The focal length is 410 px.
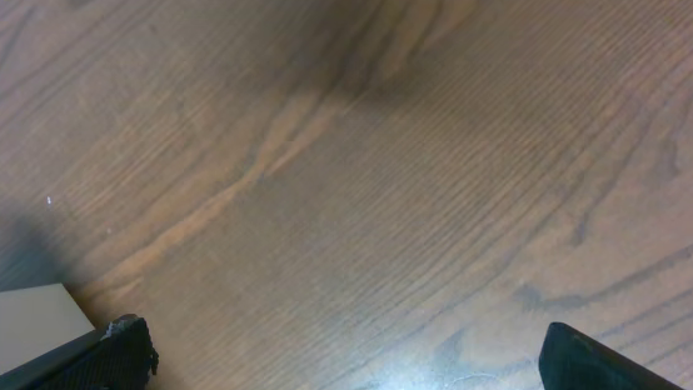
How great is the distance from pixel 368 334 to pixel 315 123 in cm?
16.8

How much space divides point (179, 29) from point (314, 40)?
0.411ft

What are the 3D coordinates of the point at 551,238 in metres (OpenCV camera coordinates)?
(0.143, 0.030, 0.283)

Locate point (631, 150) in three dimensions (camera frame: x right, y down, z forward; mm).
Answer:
(194, -30, 279)

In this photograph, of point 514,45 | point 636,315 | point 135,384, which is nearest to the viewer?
point 135,384

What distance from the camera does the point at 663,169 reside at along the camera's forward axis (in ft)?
0.899

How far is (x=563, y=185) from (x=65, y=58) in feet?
1.454

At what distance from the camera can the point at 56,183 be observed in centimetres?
36.7

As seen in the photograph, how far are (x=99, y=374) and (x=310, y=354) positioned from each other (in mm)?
250

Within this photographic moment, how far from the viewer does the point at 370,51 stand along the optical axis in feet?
1.051

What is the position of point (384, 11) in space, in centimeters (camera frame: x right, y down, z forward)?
(3.0, -14.4, 32.1)

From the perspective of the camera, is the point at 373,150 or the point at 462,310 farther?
the point at 373,150

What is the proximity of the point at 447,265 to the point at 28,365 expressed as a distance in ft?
0.856

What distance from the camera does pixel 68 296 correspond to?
1.141ft

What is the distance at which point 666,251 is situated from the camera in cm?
26.9

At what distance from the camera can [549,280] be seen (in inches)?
11.07

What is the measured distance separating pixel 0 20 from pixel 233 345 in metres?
0.393

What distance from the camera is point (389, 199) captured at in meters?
0.307

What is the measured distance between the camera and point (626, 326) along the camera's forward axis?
27.0 cm

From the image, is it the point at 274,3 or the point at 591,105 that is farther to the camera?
the point at 274,3

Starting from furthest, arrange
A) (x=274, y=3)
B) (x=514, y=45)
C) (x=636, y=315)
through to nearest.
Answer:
(x=274, y=3)
(x=514, y=45)
(x=636, y=315)

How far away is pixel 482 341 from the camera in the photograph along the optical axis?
28.6 centimetres

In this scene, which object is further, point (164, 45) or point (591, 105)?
point (164, 45)
